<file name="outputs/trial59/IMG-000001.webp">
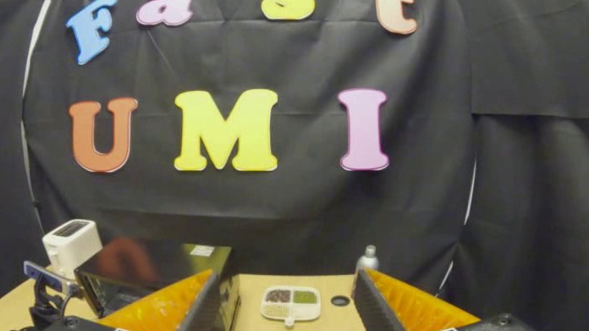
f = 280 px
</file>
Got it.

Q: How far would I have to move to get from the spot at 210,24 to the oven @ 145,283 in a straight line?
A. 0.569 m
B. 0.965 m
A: B
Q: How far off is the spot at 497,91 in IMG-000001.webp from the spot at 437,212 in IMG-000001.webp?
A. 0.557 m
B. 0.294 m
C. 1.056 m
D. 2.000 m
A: A
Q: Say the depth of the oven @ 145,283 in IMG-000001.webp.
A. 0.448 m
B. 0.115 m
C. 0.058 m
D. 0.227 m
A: A
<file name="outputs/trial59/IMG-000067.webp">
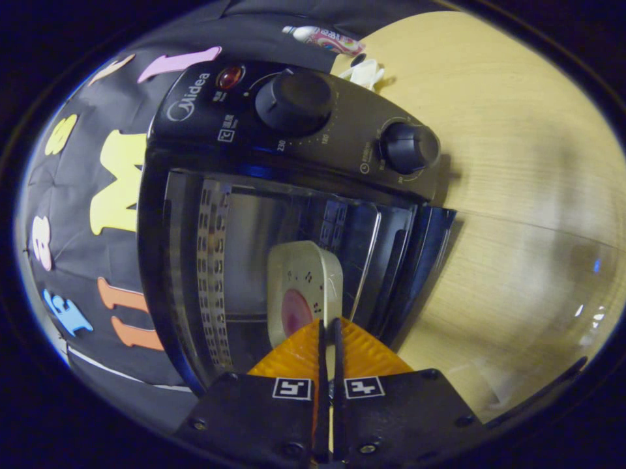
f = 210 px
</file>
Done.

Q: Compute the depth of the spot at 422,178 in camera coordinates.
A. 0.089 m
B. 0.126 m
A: B
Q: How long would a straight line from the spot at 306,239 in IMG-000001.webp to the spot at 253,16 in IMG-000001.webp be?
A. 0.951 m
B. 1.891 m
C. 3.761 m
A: A
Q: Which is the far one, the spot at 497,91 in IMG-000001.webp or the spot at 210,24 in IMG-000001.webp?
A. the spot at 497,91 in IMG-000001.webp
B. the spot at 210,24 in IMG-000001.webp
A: B
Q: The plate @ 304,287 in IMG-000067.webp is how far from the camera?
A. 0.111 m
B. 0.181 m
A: B
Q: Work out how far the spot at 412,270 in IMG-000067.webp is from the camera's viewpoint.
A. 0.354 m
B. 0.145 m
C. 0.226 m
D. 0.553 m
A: B
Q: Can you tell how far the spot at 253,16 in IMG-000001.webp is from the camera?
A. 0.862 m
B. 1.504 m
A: A
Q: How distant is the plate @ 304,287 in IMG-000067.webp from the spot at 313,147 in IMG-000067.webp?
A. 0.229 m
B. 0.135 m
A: B
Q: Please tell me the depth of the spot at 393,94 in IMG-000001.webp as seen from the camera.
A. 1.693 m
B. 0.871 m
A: B
